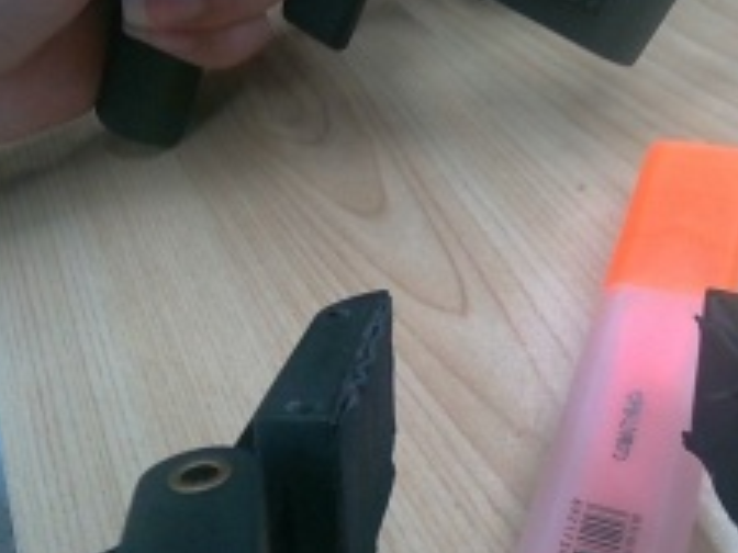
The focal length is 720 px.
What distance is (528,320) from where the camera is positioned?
0.479ft

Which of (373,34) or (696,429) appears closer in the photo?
(696,429)

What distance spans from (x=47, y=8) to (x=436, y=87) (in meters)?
0.095

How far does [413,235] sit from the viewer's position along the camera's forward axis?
171 mm

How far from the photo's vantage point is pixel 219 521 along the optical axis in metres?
0.063

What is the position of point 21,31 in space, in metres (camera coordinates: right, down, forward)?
(-0.076, -0.054, 0.175)

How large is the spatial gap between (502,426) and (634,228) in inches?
1.80

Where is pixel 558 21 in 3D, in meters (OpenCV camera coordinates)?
(0.043, -0.058, 0.159)

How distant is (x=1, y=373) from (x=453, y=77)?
5.43 inches

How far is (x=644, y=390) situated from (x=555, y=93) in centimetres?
10.4

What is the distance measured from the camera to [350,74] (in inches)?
8.76

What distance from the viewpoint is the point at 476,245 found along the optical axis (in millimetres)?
164

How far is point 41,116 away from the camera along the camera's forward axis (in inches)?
8.06

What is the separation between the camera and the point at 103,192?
0.718ft

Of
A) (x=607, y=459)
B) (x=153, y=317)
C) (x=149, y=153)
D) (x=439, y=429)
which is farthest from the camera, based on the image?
(x=149, y=153)

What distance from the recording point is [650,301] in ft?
0.397

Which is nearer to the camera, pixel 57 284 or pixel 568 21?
pixel 568 21

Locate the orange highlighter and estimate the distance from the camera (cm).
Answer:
[630, 469], 10.4 cm
